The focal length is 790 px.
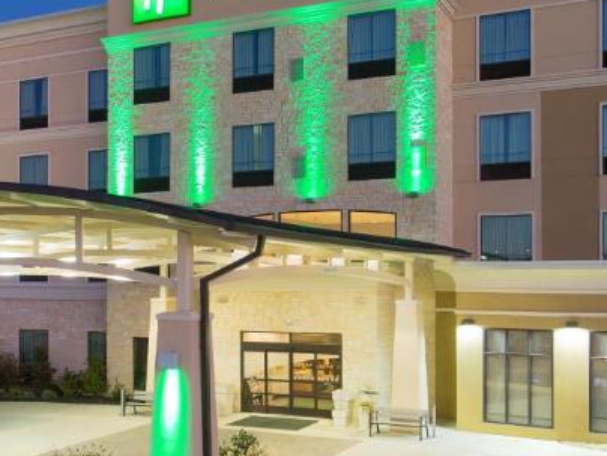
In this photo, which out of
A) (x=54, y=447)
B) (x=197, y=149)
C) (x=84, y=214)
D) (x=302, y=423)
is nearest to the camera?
(x=84, y=214)

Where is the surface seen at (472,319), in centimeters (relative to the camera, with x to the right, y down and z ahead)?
(497, 273, 2337)

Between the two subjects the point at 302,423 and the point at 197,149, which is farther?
the point at 197,149

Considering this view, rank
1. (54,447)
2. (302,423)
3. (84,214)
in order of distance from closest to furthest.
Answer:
(84,214) → (54,447) → (302,423)

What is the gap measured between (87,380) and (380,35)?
1521 cm

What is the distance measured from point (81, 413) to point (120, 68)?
12026mm

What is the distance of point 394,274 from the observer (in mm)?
21303

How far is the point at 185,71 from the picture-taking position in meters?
26.8

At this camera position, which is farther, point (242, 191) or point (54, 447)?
point (242, 191)

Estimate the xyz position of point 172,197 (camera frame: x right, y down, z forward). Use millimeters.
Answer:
(-4432, -985, 26538)

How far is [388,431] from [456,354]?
391 cm

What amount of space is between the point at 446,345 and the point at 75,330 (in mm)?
14544

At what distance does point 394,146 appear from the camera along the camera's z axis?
79.2 feet

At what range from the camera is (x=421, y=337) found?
69.1 ft

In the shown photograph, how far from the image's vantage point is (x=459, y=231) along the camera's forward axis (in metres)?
24.8

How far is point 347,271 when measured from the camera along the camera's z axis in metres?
18.9

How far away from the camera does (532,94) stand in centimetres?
2448

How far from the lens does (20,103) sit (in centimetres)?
3209

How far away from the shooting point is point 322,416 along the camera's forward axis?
77.0 feet

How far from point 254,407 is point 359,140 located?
8.85 metres

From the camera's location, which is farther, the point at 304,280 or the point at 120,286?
the point at 120,286

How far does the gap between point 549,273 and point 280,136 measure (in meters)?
9.23

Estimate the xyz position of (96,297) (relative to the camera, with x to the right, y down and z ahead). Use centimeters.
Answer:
(-788, 265, 2975)
